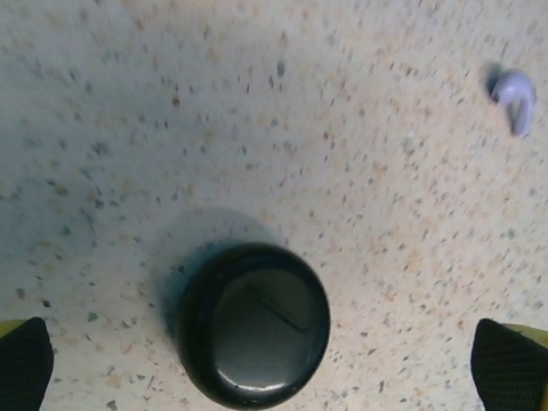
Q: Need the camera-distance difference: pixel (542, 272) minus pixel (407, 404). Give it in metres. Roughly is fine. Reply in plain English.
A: The depth of pixel (542, 272) minus the depth of pixel (407, 404) comes out to 0.04 m.
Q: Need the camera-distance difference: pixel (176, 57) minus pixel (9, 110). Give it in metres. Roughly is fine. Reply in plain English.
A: The depth of pixel (176, 57) minus the depth of pixel (9, 110) comes out to 0.02 m.
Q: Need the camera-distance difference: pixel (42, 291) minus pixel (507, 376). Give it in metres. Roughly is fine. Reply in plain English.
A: The depth of pixel (42, 291) minus the depth of pixel (507, 376) comes out to 0.04 m.
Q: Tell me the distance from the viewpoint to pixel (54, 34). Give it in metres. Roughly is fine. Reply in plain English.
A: From the viewpoint of this photo, pixel (54, 34) is 0.12 m away.
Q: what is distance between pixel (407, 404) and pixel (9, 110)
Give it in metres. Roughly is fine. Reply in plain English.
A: distance from pixel (407, 404) to pixel (9, 110) is roughly 0.17 m
